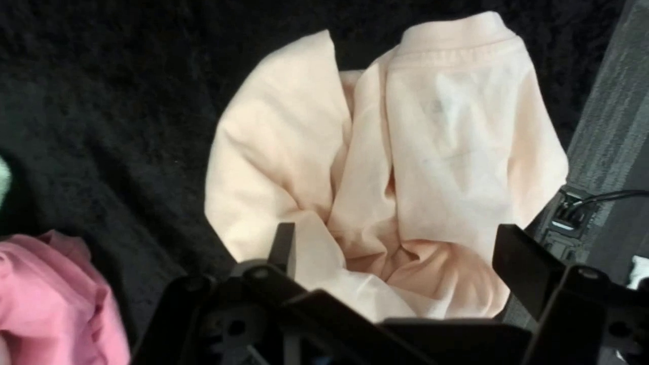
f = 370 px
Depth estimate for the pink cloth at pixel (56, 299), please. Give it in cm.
Roughly 22.5 cm.
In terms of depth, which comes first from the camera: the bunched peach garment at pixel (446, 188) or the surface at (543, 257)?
Should be the surface at (543, 257).
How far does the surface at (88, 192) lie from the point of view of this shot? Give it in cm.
I'd estimate 26.0 cm.
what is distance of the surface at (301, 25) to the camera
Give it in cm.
25.0 cm or so.
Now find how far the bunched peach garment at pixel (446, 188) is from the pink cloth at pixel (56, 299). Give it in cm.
That's roughly 24.2 cm.
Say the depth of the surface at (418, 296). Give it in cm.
Depth: 22.8 cm.
